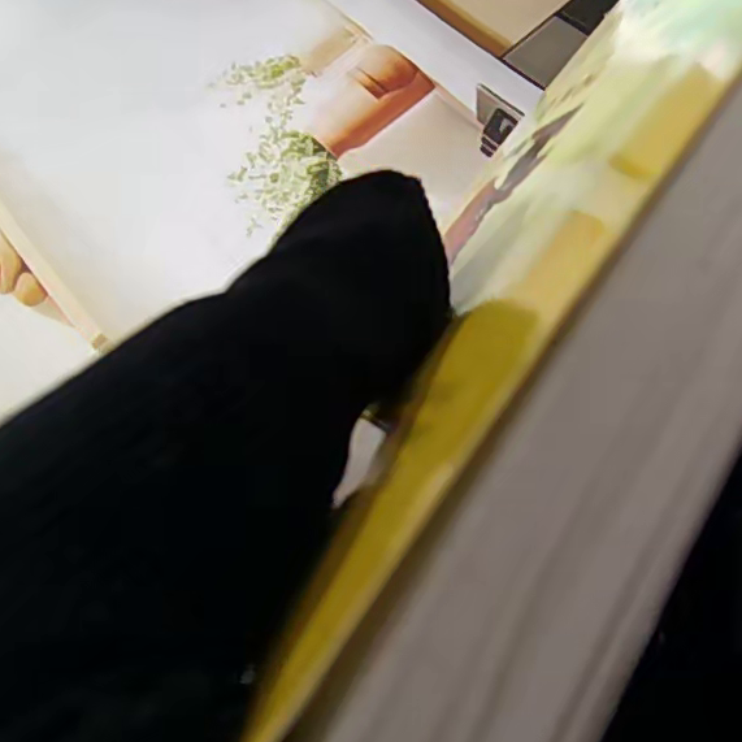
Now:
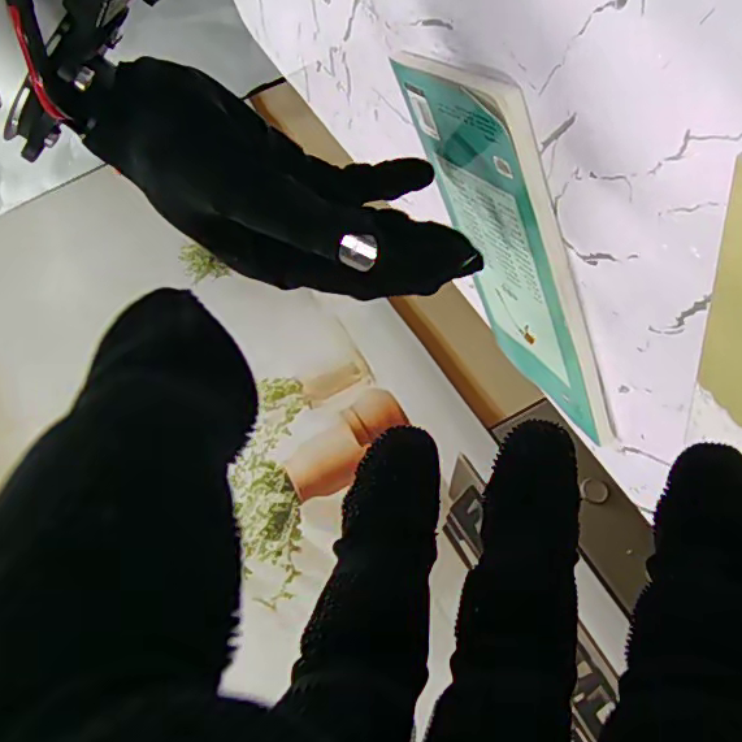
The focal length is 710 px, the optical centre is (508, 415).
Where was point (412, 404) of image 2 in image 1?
[417, 53]
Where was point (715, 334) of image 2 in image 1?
out of view
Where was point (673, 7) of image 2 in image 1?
out of view
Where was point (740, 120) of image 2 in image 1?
out of view
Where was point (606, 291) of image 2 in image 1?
out of view
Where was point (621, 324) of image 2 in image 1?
out of view
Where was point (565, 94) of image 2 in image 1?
out of view
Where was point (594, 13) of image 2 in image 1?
out of view
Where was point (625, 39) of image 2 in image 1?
out of view
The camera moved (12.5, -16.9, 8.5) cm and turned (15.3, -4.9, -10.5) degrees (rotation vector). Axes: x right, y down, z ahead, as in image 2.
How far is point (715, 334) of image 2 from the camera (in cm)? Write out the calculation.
In image 1: out of view, so can't triangulate
Estimated depth: about 23.4 cm
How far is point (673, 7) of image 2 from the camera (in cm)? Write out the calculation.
In image 1: out of view, so can't triangulate
Estimated depth: about 18.5 cm
